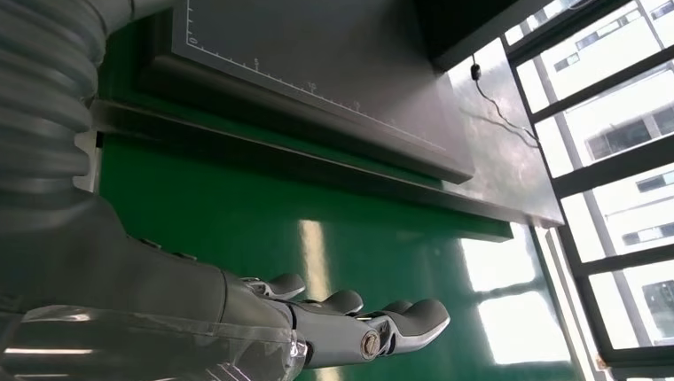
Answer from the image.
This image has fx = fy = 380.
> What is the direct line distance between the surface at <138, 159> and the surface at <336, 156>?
16.6 cm
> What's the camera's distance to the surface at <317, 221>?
39.7 cm
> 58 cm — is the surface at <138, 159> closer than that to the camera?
yep
